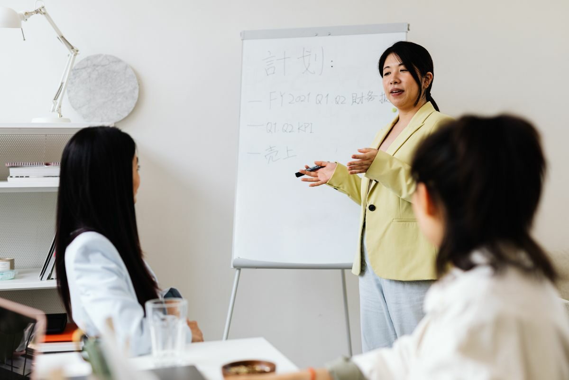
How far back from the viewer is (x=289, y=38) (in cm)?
244

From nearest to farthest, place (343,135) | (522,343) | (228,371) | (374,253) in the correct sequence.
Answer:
1. (522,343)
2. (228,371)
3. (374,253)
4. (343,135)

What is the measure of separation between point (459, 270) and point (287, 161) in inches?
62.9

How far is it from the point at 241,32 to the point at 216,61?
1.09 feet

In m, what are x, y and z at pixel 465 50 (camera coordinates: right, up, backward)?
(0.93, 0.71, -2.74)

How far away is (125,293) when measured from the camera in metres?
1.17

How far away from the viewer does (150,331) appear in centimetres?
110

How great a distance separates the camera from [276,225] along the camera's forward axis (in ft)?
7.77

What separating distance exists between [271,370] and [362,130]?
1517 millimetres

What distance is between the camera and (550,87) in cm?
276

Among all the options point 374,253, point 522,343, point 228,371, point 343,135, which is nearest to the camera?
point 522,343

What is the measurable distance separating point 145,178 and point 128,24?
30.4 inches

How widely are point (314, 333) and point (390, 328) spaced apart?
923 millimetres

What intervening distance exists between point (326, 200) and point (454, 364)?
5.39 ft

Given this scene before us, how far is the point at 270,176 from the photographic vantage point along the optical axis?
239cm

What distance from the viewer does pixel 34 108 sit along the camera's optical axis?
2.62 meters

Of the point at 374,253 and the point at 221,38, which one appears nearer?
the point at 374,253

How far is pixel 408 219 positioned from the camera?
1900 mm

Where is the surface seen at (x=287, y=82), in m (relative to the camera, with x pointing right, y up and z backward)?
(0.01, 0.48, -2.42)

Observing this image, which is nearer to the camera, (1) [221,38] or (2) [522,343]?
(2) [522,343]

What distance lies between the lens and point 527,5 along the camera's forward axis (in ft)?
9.07

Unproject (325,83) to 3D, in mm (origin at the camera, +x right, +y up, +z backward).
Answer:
(182, 478, -2406)

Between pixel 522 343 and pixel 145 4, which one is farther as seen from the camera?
pixel 145 4
